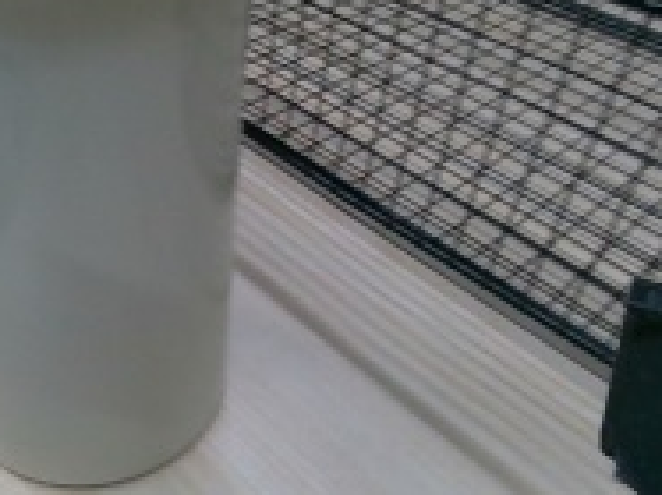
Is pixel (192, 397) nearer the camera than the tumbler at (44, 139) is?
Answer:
No.
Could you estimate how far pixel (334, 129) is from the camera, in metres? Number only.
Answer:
0.318
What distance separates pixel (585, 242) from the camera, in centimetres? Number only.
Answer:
29.0
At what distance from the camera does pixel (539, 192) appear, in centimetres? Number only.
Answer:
30.8
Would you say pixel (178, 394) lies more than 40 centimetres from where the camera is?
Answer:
No.
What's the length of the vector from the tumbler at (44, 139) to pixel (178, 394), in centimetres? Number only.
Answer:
8.6
